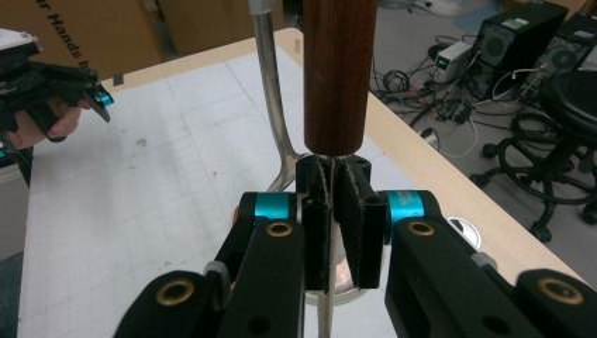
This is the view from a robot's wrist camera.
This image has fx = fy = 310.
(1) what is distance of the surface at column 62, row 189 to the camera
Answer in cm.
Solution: approx. 45.6 cm
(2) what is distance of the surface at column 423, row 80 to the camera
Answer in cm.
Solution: approx. 166.6 cm
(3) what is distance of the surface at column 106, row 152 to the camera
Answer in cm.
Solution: approx. 50.2 cm
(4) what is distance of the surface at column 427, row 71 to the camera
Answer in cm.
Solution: approx. 172.7 cm
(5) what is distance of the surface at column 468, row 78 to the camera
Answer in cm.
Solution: approx. 155.6 cm
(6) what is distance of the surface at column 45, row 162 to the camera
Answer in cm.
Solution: approx. 49.4 cm
